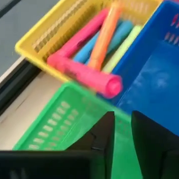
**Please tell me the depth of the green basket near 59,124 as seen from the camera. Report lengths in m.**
0.172 metres

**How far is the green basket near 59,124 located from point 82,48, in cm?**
10.4 centimetres

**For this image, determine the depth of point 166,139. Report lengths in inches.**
2.5 inches

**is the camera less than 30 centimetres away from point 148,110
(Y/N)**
Y

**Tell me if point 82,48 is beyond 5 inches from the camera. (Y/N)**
Y

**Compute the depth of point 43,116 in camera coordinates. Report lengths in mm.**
148 millimetres

